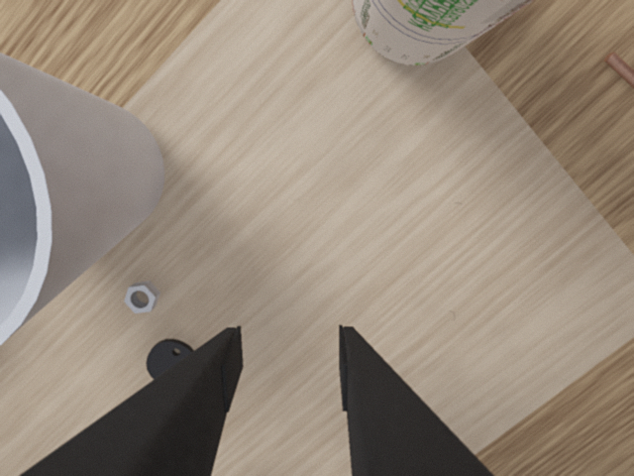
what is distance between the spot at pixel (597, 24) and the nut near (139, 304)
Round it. 0.23 meters
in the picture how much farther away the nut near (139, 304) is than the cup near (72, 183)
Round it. 0.10 meters
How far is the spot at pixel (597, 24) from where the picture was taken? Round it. 0.17 meters
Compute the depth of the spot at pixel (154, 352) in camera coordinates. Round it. 0.21 meters
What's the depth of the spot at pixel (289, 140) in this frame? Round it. 0.19 meters
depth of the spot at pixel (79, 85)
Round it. 0.18 meters
